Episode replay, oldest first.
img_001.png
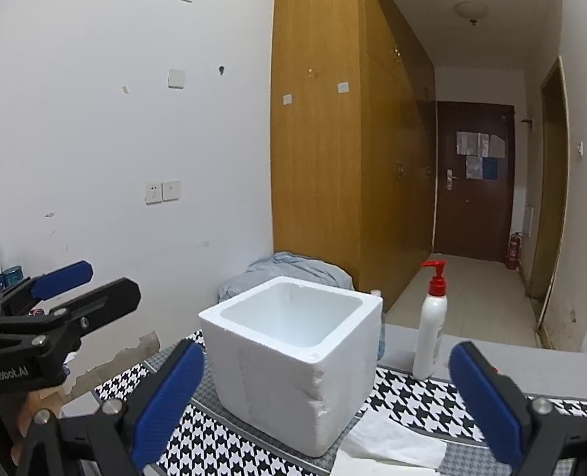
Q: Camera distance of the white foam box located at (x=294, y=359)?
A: 26.3 centimetres
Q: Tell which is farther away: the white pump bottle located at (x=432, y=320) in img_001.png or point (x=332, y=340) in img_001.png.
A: the white pump bottle located at (x=432, y=320) in img_001.png
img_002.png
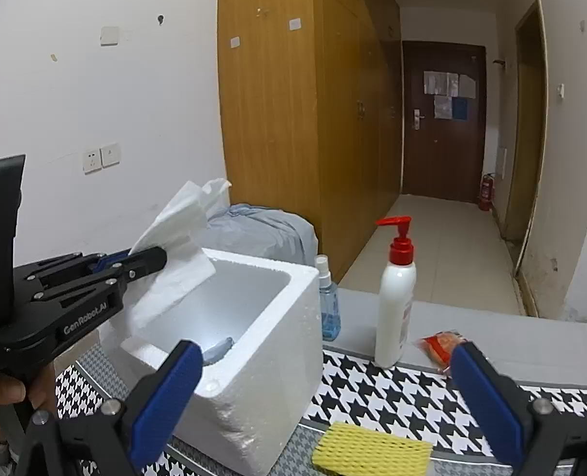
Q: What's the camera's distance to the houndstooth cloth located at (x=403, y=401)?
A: 29.6 centimetres
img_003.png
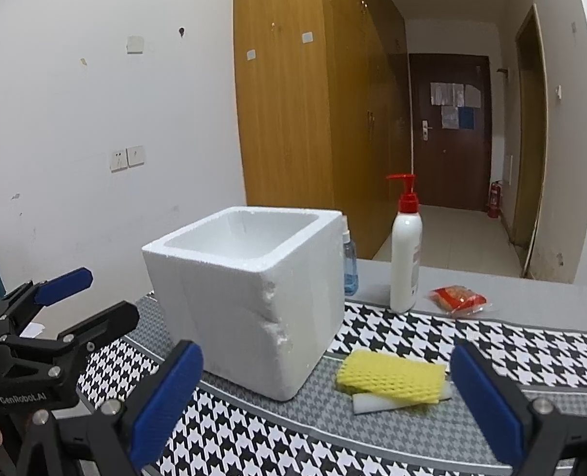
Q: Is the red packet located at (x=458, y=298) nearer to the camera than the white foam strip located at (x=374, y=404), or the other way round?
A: the white foam strip
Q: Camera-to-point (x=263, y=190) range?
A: 174.3 centimetres
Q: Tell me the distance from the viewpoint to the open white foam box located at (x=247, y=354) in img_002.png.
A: 19.1 centimetres
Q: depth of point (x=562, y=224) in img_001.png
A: 138.6 centimetres
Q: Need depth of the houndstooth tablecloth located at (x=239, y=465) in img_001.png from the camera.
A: 28.0 centimetres
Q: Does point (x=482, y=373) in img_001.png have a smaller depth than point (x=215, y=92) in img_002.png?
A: yes
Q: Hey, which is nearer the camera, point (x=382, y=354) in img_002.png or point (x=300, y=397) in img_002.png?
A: point (x=300, y=397) in img_002.png
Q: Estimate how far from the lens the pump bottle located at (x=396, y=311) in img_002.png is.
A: 31.2 centimetres
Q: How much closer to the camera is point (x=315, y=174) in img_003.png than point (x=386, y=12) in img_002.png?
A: 63.6 centimetres
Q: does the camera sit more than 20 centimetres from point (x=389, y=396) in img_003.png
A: yes
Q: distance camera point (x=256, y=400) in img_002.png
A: 19.9 centimetres
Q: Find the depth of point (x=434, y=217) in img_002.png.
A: 287.1 centimetres
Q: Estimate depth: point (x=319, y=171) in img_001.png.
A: 160.2 centimetres
